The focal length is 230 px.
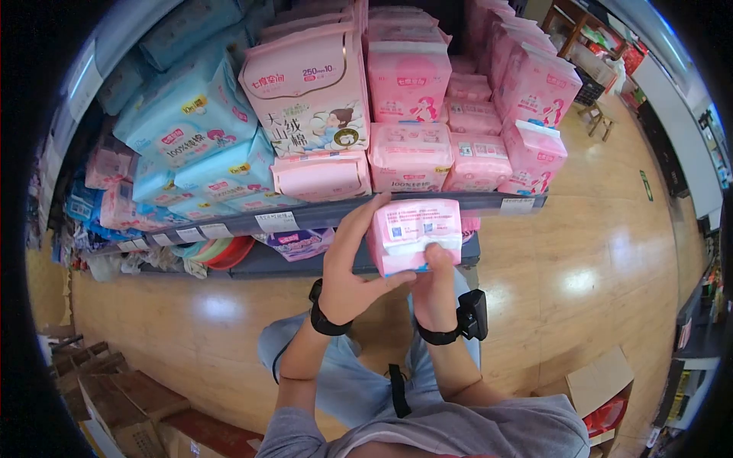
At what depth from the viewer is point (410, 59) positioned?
18.0 cm

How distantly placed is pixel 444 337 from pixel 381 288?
11.4 cm

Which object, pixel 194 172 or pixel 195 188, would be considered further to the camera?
pixel 195 188

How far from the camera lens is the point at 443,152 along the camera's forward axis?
0.26 meters

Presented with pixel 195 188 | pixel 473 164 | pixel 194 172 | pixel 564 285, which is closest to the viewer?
pixel 194 172

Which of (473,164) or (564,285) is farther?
(564,285)

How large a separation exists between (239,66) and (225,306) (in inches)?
40.13

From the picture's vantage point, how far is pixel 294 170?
0.22 meters

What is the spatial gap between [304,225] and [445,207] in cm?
23.4

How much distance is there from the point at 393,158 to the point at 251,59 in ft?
0.62

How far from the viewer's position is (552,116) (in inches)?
8.44

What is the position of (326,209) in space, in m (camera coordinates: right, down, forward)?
(-0.080, -0.045, 0.327)

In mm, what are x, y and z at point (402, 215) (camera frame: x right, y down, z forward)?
(18, -23, 209)

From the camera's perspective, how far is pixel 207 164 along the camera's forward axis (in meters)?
0.18

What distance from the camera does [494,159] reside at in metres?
0.26

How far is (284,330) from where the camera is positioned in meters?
0.42

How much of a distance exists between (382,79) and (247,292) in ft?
3.14

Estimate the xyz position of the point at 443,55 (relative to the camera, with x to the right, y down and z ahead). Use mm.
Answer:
(63, -191, 178)

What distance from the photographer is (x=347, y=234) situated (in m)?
0.21

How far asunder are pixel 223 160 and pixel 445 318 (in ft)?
0.95

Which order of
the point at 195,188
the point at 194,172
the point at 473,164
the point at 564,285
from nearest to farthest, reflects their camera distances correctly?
the point at 194,172 → the point at 195,188 → the point at 473,164 → the point at 564,285

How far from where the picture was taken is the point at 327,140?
0.20 meters
